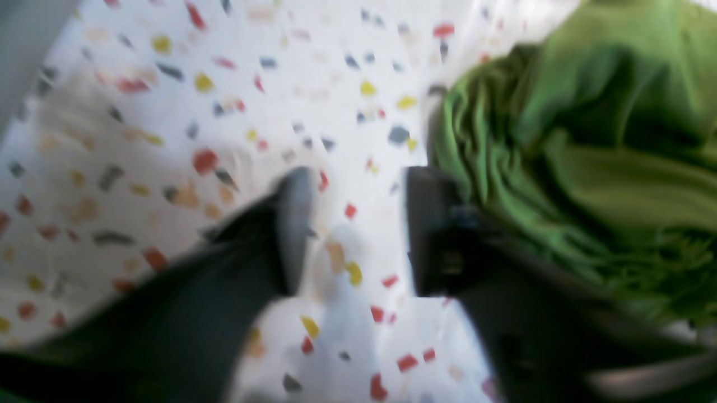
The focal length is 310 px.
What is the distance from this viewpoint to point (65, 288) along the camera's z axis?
15.1 centimetres

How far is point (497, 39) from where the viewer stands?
199mm

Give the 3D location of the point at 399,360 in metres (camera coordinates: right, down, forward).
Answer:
(0.018, 0.079, 0.155)

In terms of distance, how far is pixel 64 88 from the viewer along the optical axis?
174 millimetres

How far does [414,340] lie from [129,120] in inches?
7.91

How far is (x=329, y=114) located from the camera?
18.2 cm

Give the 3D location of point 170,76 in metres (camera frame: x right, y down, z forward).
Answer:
(-0.117, -0.077, 0.181)

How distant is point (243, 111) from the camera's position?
0.18 m

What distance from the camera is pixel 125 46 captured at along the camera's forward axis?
0.18m

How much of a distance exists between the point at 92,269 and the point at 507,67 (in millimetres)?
250

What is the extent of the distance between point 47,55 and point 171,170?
110 mm

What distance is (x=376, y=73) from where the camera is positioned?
18.9 cm

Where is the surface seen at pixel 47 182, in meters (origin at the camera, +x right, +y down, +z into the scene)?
(-0.171, -0.012, 0.161)

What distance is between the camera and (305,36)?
0.19 m

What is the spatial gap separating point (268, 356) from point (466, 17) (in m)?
0.24

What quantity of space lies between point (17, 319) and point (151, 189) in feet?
0.28

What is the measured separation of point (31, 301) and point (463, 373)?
21.9cm

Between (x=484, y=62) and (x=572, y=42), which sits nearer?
(x=572, y=42)

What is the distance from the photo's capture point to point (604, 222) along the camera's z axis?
0.15 m
